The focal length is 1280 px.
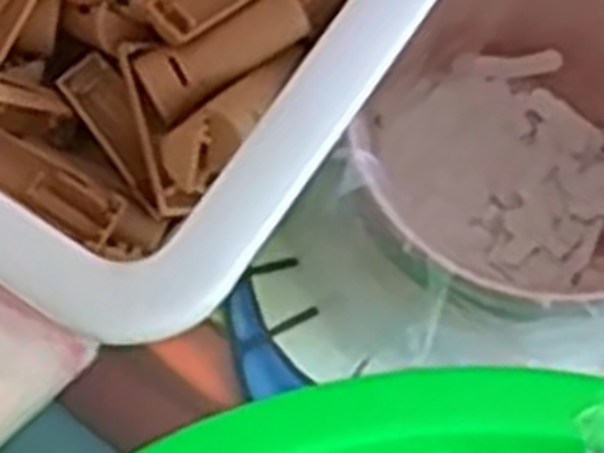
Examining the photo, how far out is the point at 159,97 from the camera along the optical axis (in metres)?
0.362

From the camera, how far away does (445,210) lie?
434 mm

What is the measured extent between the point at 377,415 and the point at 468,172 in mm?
150

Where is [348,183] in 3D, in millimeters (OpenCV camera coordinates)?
(12, -12, 357)

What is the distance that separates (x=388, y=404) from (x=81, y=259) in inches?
3.20

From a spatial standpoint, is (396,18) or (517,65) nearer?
(396,18)

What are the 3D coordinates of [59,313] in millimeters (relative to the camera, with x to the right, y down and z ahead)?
(-59, 21, 306)

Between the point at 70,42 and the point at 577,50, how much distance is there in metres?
0.173

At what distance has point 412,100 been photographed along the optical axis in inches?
17.69

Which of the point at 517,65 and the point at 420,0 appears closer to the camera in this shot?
the point at 420,0

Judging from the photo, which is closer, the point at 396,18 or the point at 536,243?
the point at 396,18

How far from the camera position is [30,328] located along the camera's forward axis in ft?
1.370

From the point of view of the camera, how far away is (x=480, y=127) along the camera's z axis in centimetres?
45.0

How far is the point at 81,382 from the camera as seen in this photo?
418mm

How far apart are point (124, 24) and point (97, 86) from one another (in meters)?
0.020

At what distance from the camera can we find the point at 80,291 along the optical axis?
304 millimetres

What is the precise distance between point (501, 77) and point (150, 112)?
148 millimetres

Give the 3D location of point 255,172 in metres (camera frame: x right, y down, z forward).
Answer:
(-0.012, -0.013, 0.315)

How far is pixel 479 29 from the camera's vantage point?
0.432 m

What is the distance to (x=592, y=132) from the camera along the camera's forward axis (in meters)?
0.449
